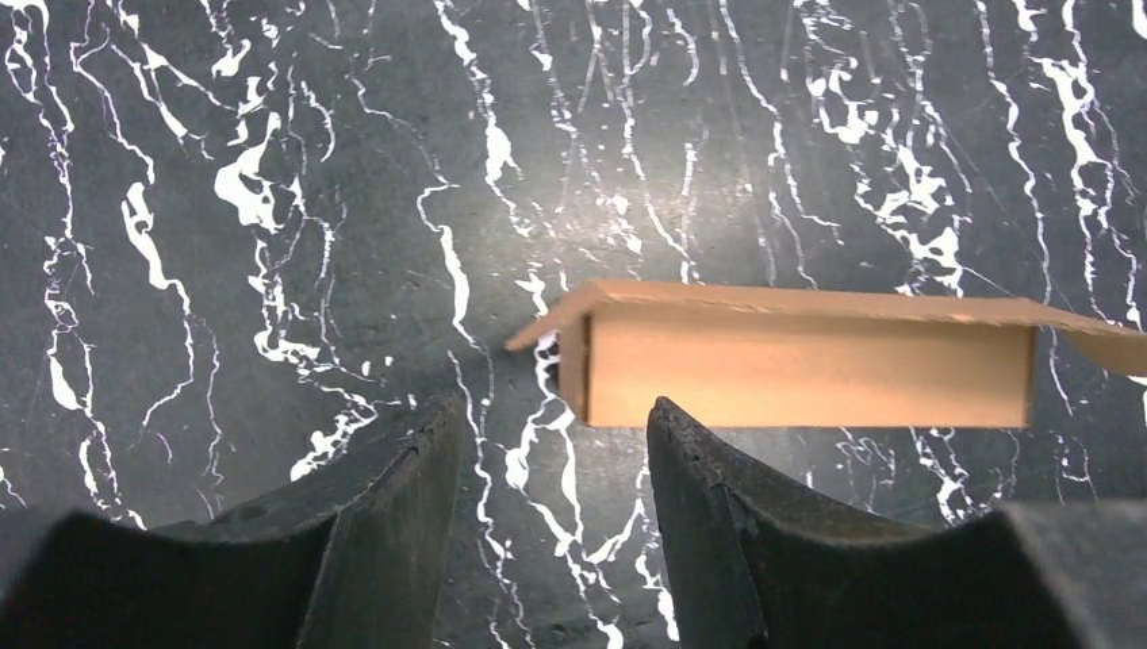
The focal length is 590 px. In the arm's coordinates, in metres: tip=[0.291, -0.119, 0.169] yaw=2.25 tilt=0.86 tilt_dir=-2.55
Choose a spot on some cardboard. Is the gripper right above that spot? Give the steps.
Cardboard: pixel (766, 357)
Spot straight below the gripper: (529, 358)
Error right in the image: about 0.084 m
Error up in the image: about 0.007 m
Image right, in the arm's axes = (cos(yaw), sin(yaw)) = (cos(2.25), sin(2.25)) = (-0.628, 0.778)
Image up, in the arm's axes = (-sin(yaw), cos(yaw)) = (-0.778, -0.628)
Move = error right * image right + error up * image up = 0.084 * (-0.628, 0.778) + 0.007 * (-0.778, -0.628) = (-0.058, 0.061) m
Goal = tip + move = (0.291, -0.119) + (-0.058, 0.061) = (0.233, -0.058) m
Length of the move = sqrt((-0.058)^2 + 0.061^2) = 0.084 m
Lined up (within 0.02 m)? 0.084 >= 0.02, so no
